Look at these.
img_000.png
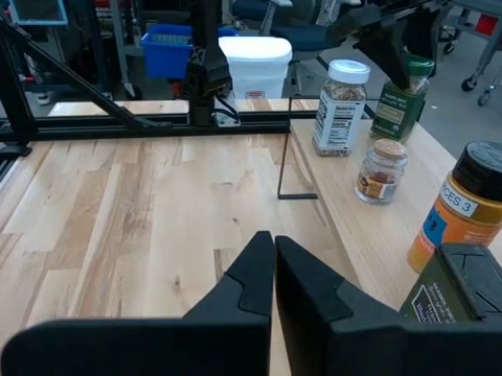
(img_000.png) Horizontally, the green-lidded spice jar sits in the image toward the right.
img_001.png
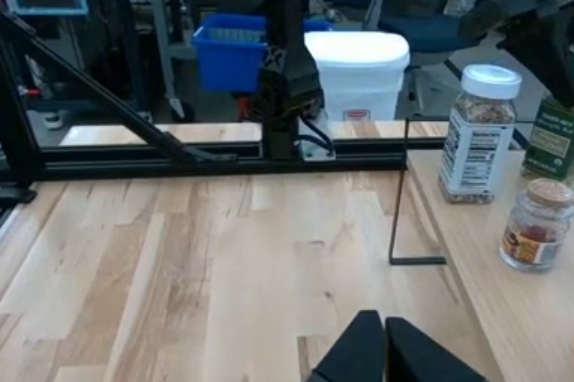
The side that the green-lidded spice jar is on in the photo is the right.
